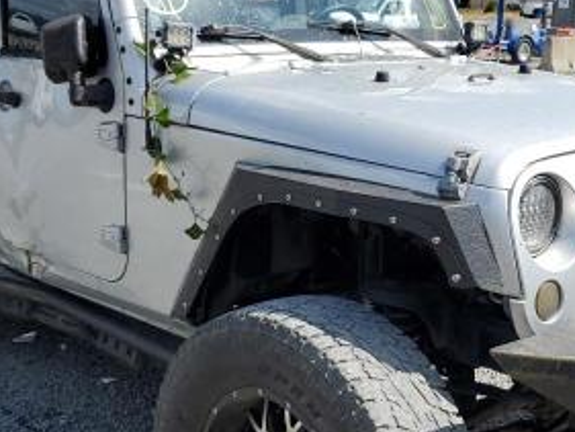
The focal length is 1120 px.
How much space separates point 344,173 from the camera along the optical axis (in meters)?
3.05

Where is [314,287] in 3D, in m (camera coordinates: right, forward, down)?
(0.09, 3.72, 0.24)

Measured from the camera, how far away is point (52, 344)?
5.73 metres

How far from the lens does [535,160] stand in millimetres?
2835

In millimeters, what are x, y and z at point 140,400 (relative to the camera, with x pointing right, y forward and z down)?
(-653, 4961, 818)

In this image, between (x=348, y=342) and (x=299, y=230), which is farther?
(x=299, y=230)

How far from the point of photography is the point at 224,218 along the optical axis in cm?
337

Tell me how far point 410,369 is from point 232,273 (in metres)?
0.98

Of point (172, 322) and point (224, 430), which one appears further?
point (172, 322)

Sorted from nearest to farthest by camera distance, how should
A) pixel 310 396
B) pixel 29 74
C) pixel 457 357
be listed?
1. pixel 310 396
2. pixel 457 357
3. pixel 29 74

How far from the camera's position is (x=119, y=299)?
402 centimetres

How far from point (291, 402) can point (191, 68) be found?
1315mm

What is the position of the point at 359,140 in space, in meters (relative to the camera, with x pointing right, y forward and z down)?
(0.20, 3.06, -0.21)

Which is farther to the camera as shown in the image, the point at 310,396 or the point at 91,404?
the point at 91,404

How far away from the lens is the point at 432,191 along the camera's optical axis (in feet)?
9.31

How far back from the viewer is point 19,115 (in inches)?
170

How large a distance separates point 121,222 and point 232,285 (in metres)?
0.50

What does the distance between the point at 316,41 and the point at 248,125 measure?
0.86 metres

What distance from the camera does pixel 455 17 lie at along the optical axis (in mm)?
4812

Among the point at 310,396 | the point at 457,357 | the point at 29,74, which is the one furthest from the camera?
the point at 29,74

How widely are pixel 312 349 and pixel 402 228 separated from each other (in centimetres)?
39

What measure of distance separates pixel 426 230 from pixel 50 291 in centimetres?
218

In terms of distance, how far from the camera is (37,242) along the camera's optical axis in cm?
439
